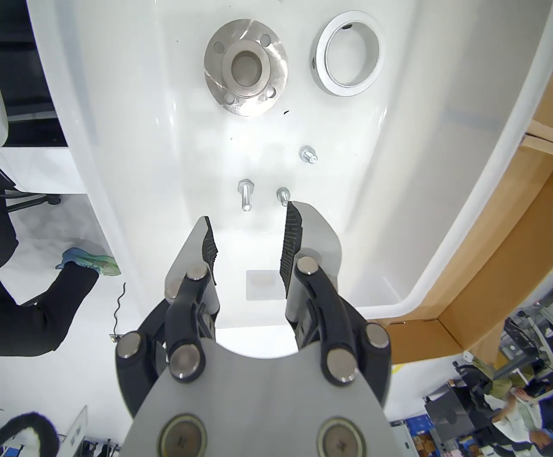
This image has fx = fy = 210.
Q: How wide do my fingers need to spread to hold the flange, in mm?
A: 55 millimetres
